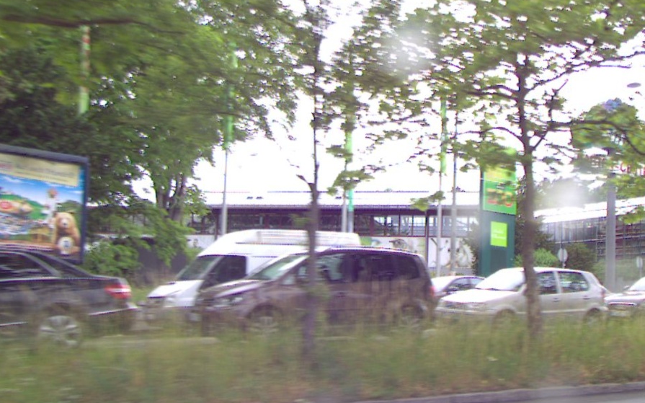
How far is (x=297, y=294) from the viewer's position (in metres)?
11.1

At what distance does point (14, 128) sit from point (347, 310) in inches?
478

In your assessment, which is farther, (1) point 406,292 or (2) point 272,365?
(1) point 406,292

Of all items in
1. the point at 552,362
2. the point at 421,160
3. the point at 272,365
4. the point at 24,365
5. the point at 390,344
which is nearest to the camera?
the point at 24,365

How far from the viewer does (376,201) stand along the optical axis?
58.2 metres

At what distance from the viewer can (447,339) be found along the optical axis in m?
10.4

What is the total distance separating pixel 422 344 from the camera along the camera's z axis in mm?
10029

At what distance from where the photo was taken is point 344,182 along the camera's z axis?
44.6 feet

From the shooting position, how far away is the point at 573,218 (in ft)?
178

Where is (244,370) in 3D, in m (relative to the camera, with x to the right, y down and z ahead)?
(-0.97, 2.02, 8.69)

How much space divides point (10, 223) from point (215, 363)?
12.5m

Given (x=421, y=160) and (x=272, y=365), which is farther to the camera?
(x=421, y=160)

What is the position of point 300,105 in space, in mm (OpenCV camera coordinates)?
(-306, -1264, 10054)

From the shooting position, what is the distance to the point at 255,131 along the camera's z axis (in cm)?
897

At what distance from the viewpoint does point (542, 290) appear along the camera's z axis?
14.0 metres

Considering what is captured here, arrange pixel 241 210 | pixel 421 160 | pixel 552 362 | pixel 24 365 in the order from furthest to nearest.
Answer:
pixel 241 210, pixel 421 160, pixel 552 362, pixel 24 365

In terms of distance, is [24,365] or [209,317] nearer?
[24,365]

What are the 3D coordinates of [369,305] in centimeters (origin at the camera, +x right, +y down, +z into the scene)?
(71, 152, 1067)

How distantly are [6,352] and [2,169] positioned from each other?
40.8 feet

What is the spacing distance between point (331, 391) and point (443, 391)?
1.57 meters

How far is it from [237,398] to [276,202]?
171 ft

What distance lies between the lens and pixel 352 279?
10.8m

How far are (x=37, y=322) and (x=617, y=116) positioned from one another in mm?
9168
